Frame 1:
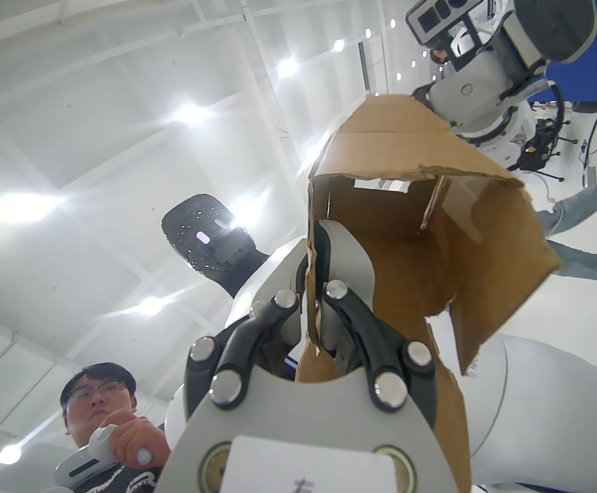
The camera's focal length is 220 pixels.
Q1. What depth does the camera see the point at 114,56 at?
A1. about 2.62 meters

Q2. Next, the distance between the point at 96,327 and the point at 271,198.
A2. about 3.49 meters

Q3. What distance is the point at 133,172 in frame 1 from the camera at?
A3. about 3.02 meters

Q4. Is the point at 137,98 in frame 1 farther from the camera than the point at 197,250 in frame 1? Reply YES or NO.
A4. YES

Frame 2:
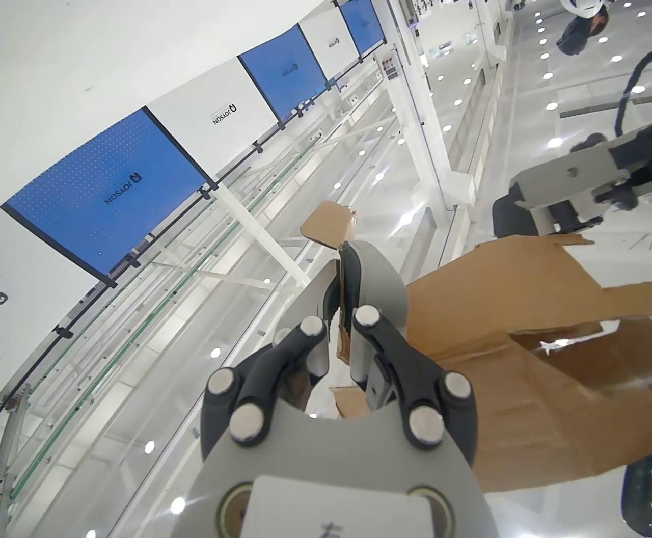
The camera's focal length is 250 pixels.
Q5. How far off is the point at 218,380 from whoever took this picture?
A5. about 0.07 meters

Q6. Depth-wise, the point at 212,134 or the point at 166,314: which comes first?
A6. the point at 212,134

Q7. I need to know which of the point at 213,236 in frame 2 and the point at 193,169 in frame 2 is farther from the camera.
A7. the point at 213,236 in frame 2

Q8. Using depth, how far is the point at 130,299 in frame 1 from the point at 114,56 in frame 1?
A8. about 3.41 meters

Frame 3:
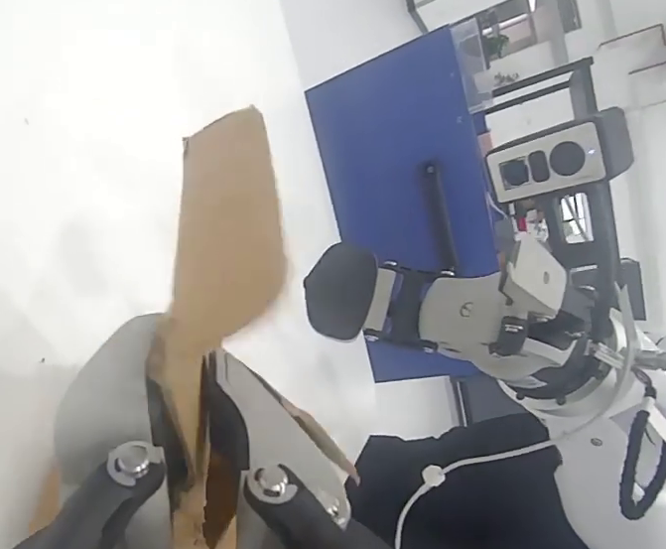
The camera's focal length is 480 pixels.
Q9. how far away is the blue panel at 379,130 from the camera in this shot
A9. about 0.63 meters

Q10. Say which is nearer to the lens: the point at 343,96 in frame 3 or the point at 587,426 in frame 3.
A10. the point at 587,426 in frame 3

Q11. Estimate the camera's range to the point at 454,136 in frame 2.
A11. about 5.65 meters

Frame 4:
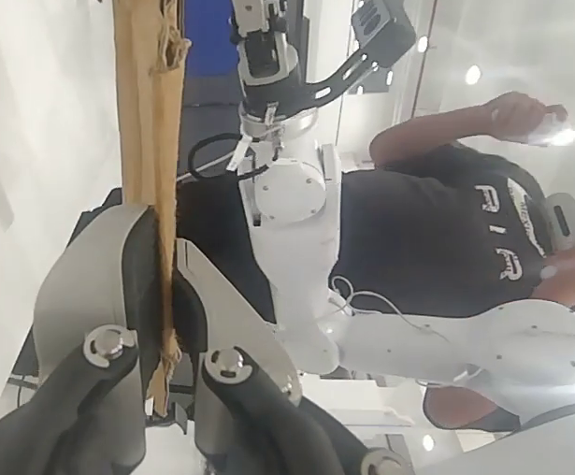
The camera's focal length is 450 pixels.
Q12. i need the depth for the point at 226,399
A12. about 0.09 meters

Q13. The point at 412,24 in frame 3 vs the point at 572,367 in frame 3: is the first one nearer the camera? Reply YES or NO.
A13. NO

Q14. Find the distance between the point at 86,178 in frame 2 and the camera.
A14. about 2.16 meters

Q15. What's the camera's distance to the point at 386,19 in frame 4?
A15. about 0.39 meters

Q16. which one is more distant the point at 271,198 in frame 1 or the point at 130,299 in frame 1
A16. the point at 271,198 in frame 1

